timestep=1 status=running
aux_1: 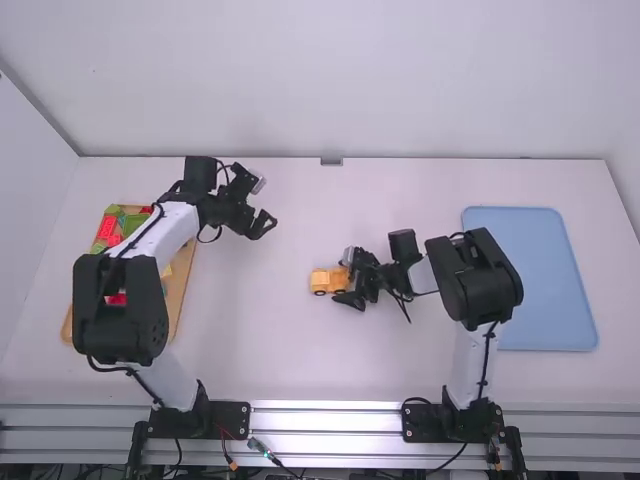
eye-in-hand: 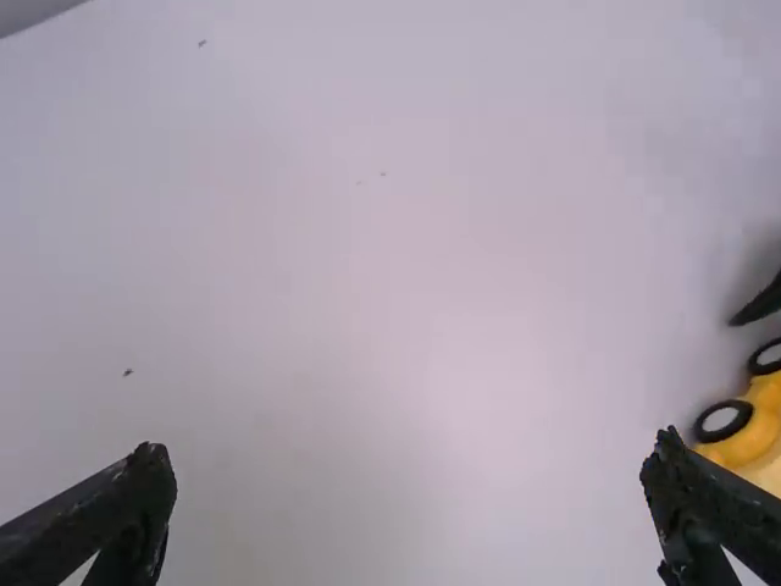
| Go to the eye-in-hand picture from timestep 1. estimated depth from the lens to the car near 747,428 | 21 cm |
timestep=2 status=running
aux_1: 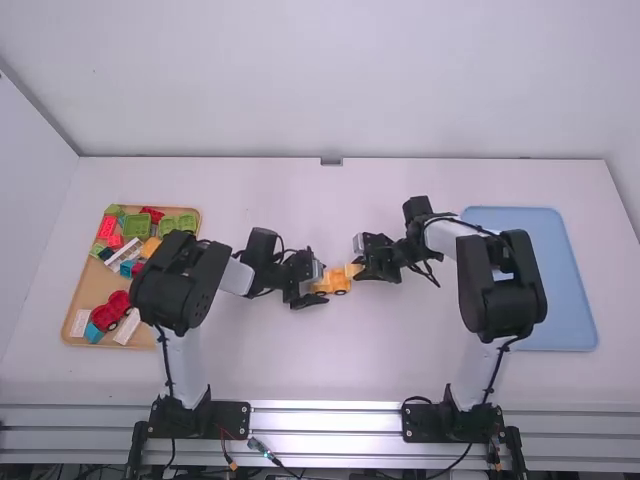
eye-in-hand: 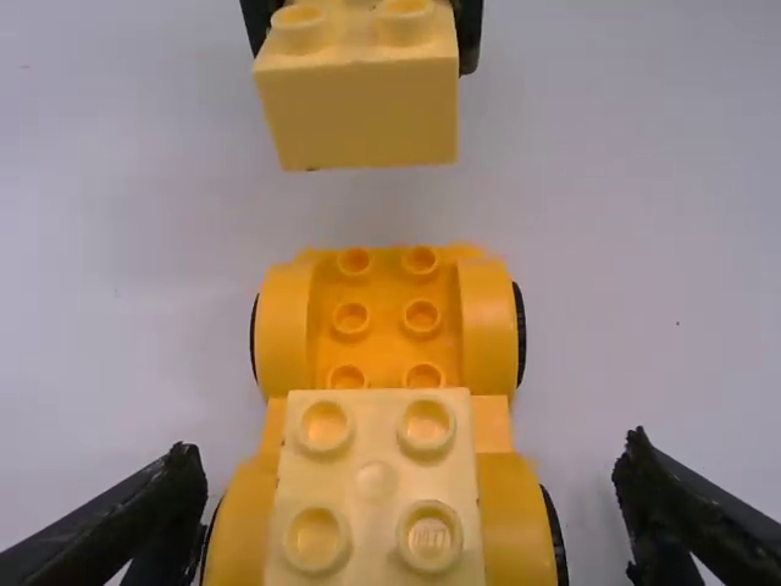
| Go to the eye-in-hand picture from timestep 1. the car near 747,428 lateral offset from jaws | right: 15 cm |
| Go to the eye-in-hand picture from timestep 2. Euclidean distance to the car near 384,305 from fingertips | 4 cm |
